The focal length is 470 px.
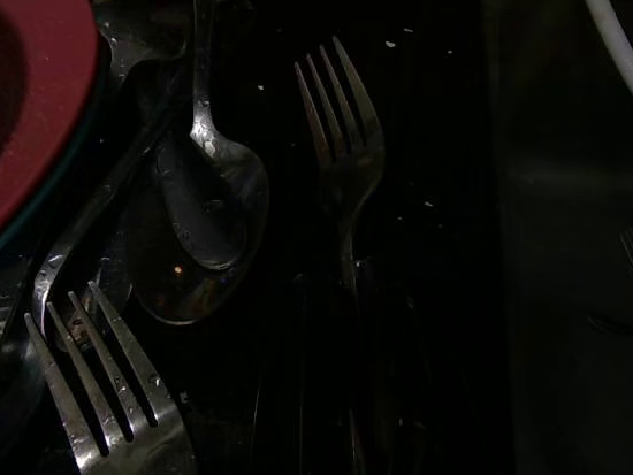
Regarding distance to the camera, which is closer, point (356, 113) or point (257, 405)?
point (257, 405)

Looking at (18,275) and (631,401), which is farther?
(631,401)

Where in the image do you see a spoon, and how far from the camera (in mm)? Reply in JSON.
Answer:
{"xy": [206, 194], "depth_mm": 139}

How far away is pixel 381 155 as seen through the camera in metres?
0.129

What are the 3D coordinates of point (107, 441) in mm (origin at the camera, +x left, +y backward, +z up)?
(46, -103, -44)

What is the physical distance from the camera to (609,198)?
0.399 m

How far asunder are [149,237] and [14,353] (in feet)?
0.143

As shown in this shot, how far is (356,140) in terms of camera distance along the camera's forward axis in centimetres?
13.2

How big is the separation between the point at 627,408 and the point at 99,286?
34.5 cm

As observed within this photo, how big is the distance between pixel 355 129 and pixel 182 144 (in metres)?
0.054

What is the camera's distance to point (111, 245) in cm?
13.1

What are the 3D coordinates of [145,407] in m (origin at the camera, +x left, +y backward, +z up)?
(0.039, -0.107, -0.039)

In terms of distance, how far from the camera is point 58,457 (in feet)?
0.367

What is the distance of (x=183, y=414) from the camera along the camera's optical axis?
108mm

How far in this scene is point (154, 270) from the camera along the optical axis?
0.129m

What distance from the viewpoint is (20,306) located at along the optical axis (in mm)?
122

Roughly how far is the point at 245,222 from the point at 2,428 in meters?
0.078

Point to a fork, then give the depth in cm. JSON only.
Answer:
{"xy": [341, 143], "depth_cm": 13.5}

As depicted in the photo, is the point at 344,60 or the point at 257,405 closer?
the point at 257,405
